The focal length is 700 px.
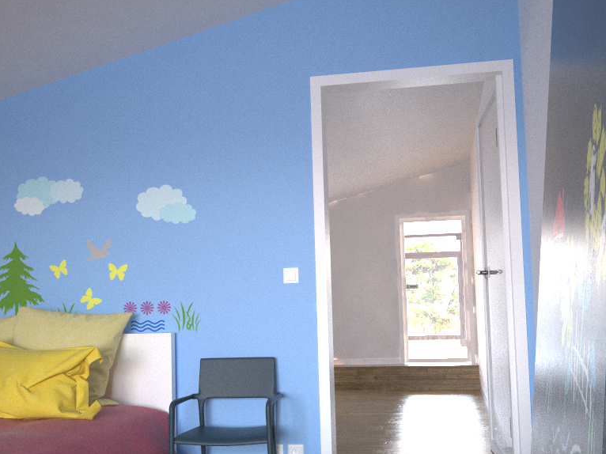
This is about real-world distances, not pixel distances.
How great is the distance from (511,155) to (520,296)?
70 cm

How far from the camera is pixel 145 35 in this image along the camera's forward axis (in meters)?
3.75

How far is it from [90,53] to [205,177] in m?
0.90

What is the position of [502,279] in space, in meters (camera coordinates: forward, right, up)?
(3.65, 1.05, -0.28)

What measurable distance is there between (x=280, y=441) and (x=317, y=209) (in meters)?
1.21

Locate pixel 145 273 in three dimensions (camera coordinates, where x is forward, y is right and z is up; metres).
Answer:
(3.80, -0.85, -0.25)

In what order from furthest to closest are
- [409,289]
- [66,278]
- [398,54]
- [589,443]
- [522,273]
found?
[409,289] > [66,278] > [398,54] > [522,273] > [589,443]

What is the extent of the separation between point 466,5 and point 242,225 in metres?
1.61

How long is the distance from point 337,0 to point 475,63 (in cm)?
81

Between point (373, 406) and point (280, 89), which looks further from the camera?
point (373, 406)

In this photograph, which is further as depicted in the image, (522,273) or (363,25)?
(363,25)

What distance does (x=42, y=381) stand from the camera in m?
3.12

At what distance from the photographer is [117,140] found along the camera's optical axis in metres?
3.91

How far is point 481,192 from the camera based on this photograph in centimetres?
439

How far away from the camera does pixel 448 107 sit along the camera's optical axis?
22.2ft

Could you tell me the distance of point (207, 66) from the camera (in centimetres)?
384

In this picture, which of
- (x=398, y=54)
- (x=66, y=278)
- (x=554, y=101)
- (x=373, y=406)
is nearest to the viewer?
(x=554, y=101)

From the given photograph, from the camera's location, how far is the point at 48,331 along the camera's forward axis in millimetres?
3503

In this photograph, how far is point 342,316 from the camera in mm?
10088

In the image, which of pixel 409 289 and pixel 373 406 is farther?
pixel 409 289

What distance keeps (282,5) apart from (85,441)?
2392 mm

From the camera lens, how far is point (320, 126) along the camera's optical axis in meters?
3.67

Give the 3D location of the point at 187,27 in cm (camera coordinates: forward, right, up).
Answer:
(378, -62, 106)
